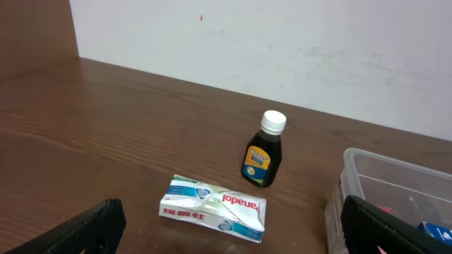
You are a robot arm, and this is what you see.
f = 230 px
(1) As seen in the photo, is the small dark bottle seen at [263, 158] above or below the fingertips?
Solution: In the photo, the small dark bottle seen at [263, 158] is above the fingertips.
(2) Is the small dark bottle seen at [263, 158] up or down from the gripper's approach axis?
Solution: It's down in the gripper's frame.
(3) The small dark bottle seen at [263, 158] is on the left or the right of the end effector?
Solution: Pretty sure it's right.
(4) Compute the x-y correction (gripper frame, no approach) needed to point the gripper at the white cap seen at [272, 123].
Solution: You'd move 5.6 cm right and 5.1 cm down.
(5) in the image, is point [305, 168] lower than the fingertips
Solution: No.
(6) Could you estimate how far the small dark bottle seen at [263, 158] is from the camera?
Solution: Roughly 31.4 cm from the viewpoint.
